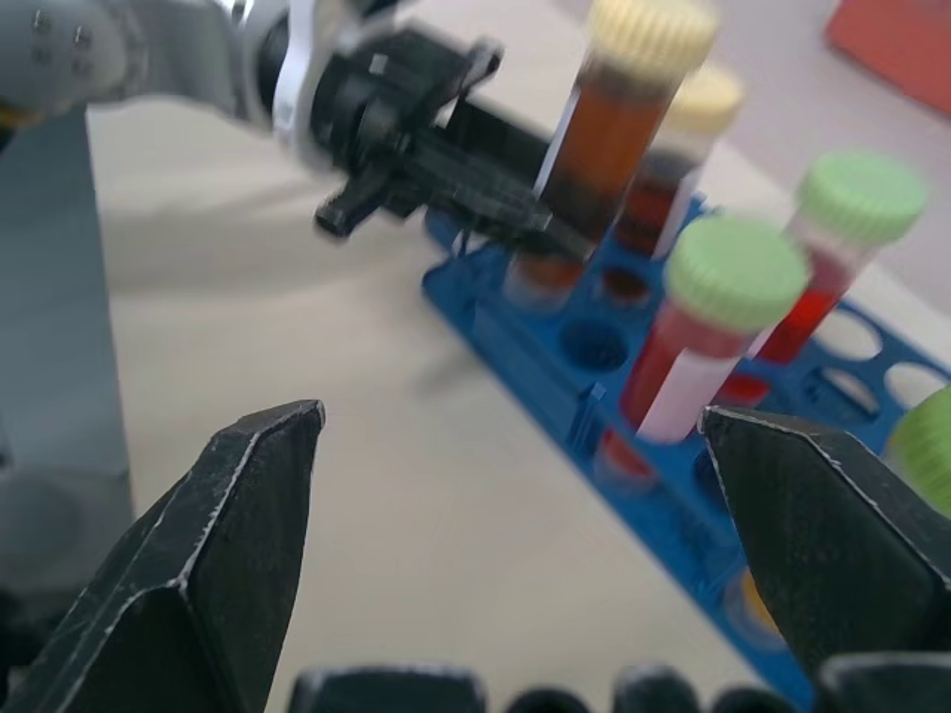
In three-dimensional space, how far apart are the test tube located at <648, 43> and the cap located at <737, 274>? Tell me briefly. Somewhere around 2.8 inches.
Do you know how wide the cap located at <737, 274> is? Tell me briefly. That'd be about 1.2 inches.
distance camera the cap located at <737, 274>
Tell me briefly. Maybe 5.7 inches.
From this vantage point, how far off is the test tube located at <648, 43>? Tell me briefly. The test tube located at <648, 43> sits about 6.4 inches away.
